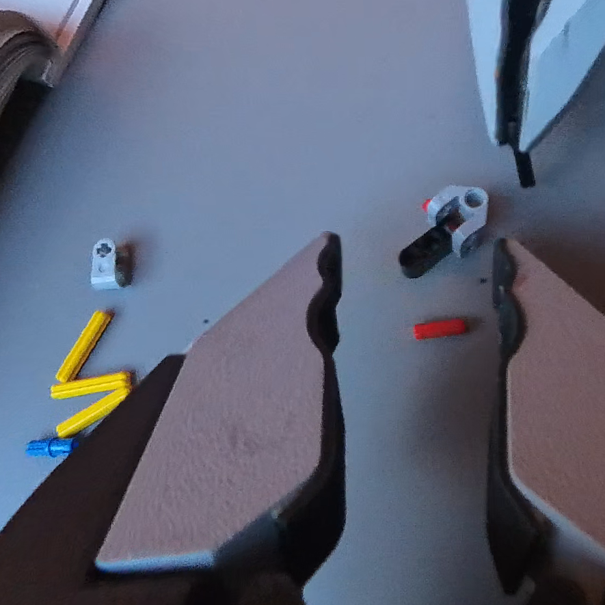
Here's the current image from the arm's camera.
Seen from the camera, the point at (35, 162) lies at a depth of 0.220 metres.
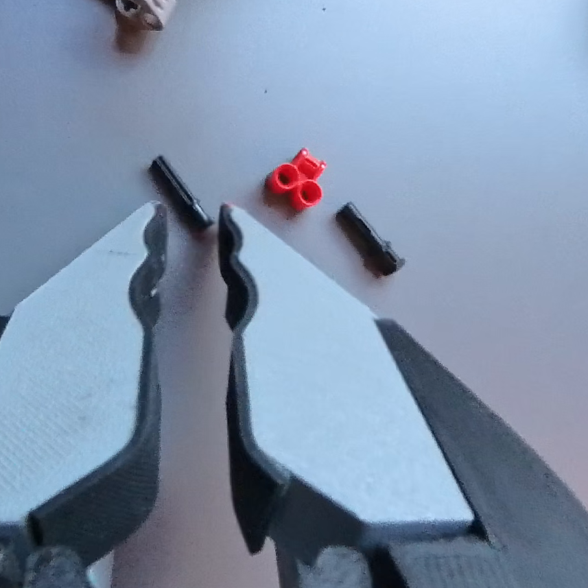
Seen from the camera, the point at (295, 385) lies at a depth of 0.084 metres.
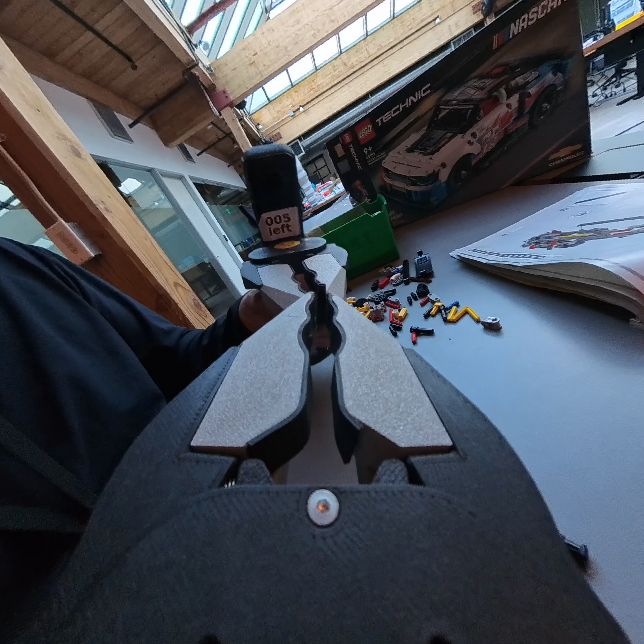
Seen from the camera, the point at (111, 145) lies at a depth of 3.252 metres.
